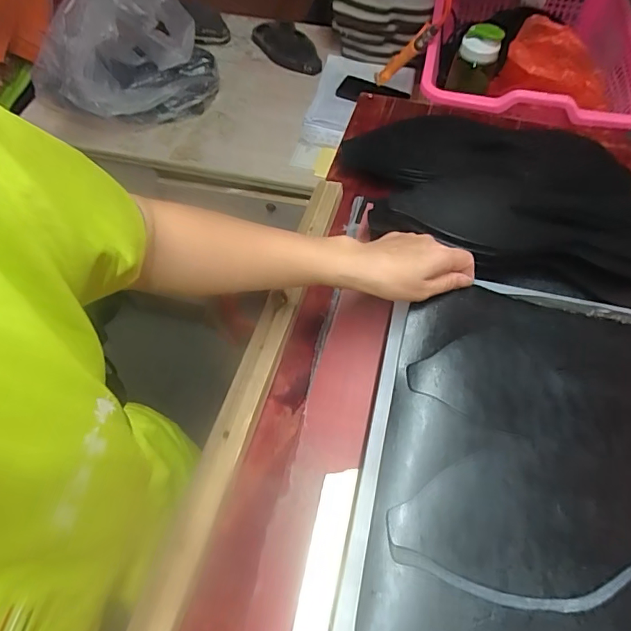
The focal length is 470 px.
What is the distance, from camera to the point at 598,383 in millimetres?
431

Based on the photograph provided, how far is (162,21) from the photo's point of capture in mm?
1004

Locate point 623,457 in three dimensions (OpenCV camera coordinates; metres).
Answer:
(0.253, 0.116, 0.393)

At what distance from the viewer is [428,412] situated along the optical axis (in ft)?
1.369

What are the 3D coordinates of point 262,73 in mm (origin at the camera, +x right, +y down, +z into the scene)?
(-129, -591, 1147)

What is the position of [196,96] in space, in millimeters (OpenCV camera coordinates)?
(-250, -462, 989)

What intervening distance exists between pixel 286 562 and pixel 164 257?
0.270 meters

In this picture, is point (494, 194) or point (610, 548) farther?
point (494, 194)

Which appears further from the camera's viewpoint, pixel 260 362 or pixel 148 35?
pixel 148 35

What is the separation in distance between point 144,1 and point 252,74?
27.9 cm

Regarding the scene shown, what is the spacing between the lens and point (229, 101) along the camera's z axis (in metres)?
1.069

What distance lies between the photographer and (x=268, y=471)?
426 millimetres

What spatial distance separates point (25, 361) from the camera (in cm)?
20.5

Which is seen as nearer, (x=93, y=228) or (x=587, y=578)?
(x=93, y=228)

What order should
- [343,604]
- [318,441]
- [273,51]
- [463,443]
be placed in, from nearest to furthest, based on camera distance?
[343,604] → [463,443] → [318,441] → [273,51]

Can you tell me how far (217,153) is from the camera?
3.161 feet

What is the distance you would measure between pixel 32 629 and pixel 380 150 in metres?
0.588

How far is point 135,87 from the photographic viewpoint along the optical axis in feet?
3.177

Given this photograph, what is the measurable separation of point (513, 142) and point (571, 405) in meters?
0.372

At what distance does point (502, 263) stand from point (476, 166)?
15.1cm

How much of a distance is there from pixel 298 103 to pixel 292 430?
2.847ft

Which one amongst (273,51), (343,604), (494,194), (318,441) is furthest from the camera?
(273,51)

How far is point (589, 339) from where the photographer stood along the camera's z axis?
0.457 meters
